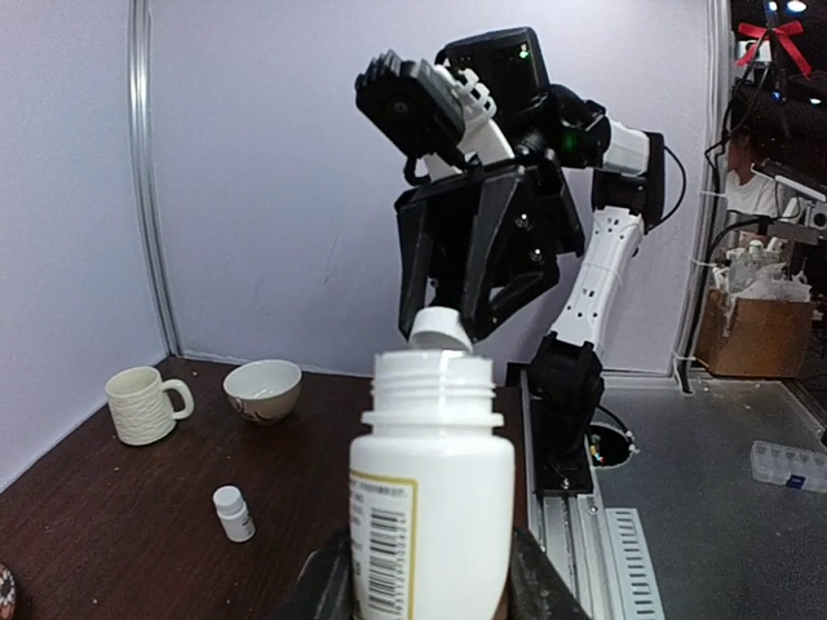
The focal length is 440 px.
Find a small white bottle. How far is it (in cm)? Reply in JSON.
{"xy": [234, 516], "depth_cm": 38.3}
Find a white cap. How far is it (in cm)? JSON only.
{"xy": [437, 328], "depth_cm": 18.3}
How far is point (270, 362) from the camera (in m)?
0.648
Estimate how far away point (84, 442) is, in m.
0.521
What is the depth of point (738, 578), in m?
0.312
